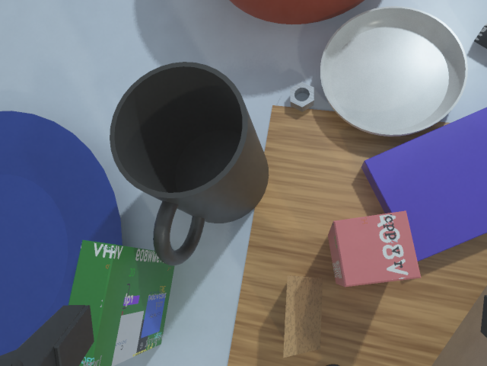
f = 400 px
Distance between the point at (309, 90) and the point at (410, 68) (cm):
8.2
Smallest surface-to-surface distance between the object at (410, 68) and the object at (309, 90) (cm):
0.7
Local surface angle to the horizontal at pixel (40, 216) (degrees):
0
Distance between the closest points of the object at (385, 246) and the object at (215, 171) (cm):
5.9
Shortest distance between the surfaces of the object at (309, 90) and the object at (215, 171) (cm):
4.2
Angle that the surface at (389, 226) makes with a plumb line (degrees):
90
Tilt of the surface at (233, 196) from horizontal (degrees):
90
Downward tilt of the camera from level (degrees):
74
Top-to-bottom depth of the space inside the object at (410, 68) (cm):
1.4
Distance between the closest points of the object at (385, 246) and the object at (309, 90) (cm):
10.4
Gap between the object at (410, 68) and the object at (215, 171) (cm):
6.3
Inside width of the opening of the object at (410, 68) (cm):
10.6
